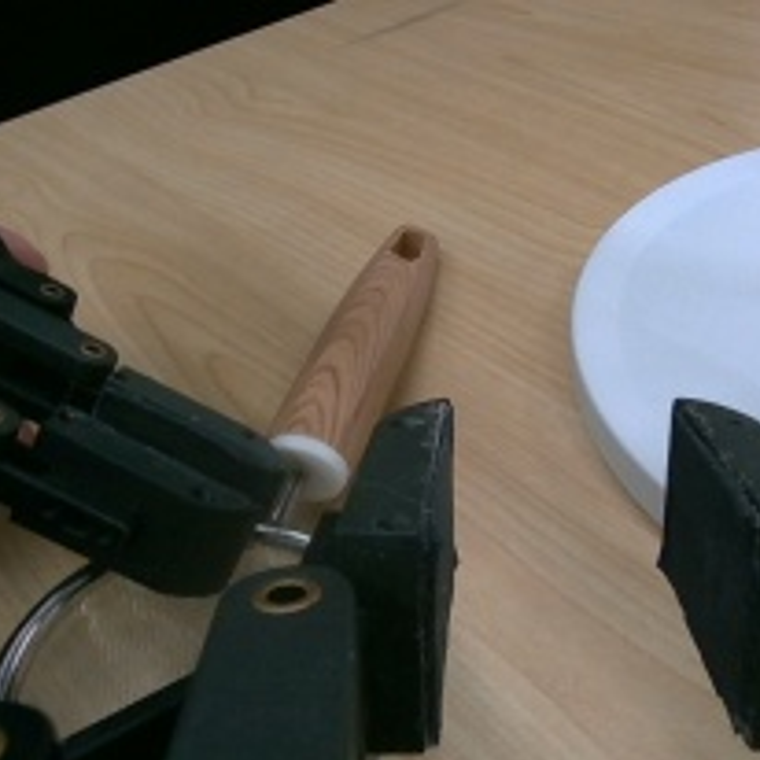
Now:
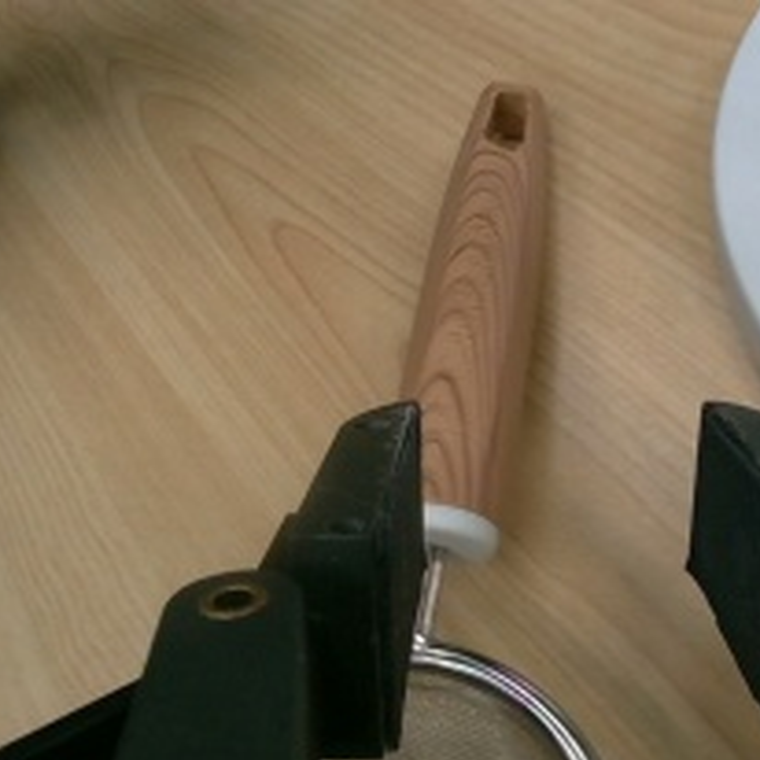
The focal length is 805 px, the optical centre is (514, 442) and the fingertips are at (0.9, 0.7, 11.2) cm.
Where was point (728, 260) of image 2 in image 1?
[579, 375]
